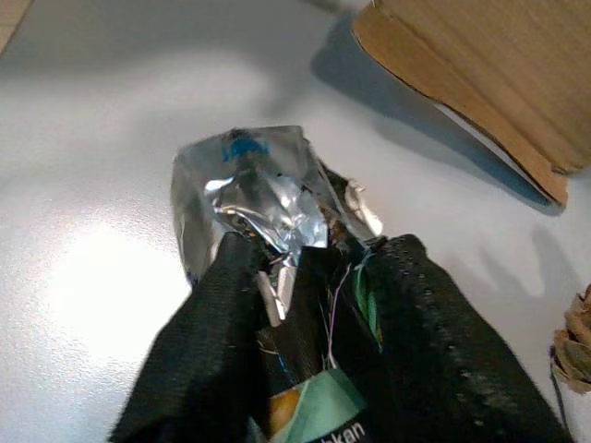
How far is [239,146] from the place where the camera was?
0.107m

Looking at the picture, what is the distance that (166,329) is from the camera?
0.066 m

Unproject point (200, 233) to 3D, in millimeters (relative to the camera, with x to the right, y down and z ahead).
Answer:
(-27, 4, 103)

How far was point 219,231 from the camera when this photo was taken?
0.332 ft

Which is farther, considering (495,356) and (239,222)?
(239,222)

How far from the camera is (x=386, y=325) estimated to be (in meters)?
0.071

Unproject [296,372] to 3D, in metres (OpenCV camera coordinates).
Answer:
(0.000, 0.030, 0.072)

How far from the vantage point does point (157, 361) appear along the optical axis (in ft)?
0.200

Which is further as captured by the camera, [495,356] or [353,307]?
[353,307]

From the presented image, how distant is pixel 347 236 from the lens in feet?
0.319

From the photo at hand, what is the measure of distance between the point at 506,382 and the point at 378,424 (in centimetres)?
2.7

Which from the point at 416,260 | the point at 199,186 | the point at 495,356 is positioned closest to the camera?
the point at 495,356

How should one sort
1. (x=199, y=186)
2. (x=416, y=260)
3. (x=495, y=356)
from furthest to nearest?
1. (x=199, y=186)
2. (x=416, y=260)
3. (x=495, y=356)

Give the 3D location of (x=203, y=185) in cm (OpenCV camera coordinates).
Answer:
(-2.7, -0.9, 10.6)

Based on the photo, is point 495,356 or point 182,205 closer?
point 495,356

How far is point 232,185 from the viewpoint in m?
0.106

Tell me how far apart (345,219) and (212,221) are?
3.7 centimetres

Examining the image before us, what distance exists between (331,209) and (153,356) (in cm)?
5.8

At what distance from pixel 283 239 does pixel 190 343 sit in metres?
0.041

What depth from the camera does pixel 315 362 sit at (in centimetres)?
7.5

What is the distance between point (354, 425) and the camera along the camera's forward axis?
0.231ft
